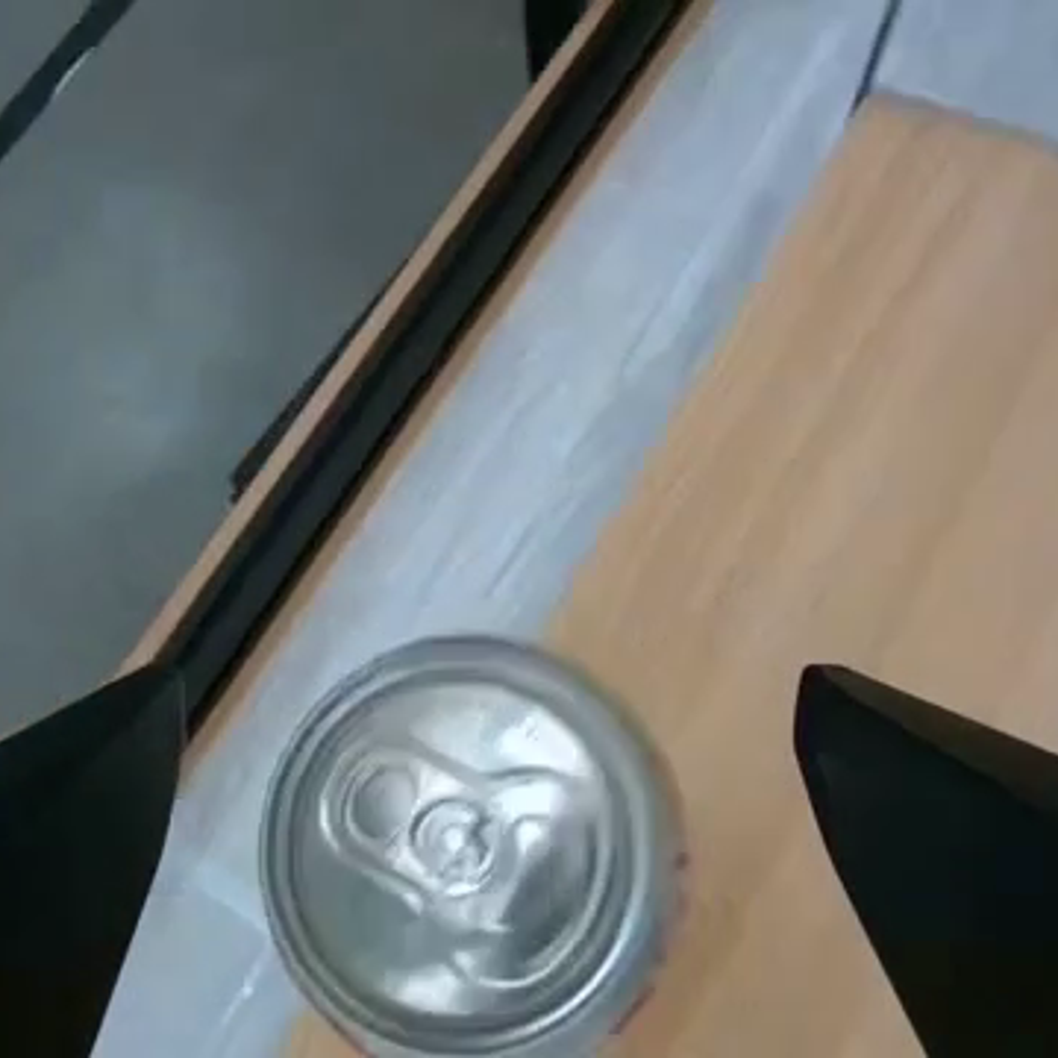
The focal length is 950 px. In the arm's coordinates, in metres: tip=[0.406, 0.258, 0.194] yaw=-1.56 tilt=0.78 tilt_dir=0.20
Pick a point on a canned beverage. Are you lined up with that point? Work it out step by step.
Canned beverage: pixel (465, 821)
Going straight down, the gripper lands at: (498, 743)
Offset right in the image ≈ -0.005 m
Offset up in the image ≈ -0.010 m
Image right, in the arm's axes = (cos(yaw), sin(yaw)) = (cos(-1.56), sin(-1.56)) = (0.011, -1.000)
Image up, in the arm's axes = (-sin(yaw), cos(yaw)) = (1.000, 0.011)
Move = offset right × image right + offset up × image up = -0.005 × (0.011, -1.000) + (-0.010) × (1.000, 0.011) = (-0.010, 0.005) m
Goal = tip + move = (0.406, 0.258) + (-0.010, 0.005) = (0.396, 0.263) m
Length of the move = √((-0.010)² + 0.005²) = 0.011 m
Lined up (within 0.02 m)? 0.011 < 0.02, so yes
